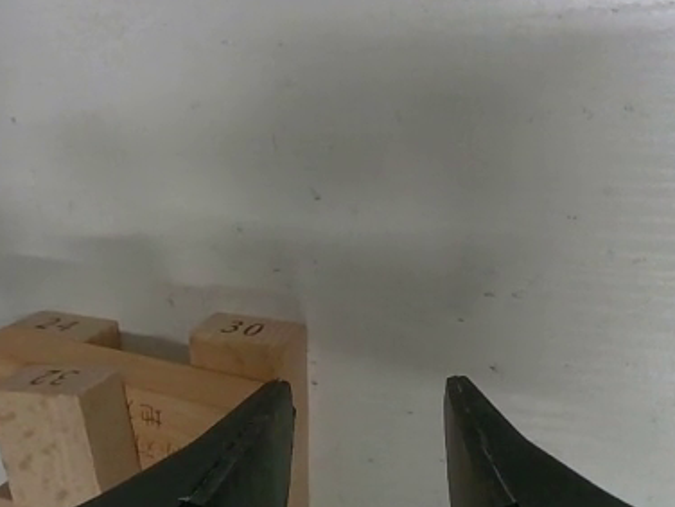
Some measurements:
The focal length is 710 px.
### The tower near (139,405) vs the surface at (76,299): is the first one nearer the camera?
Yes.

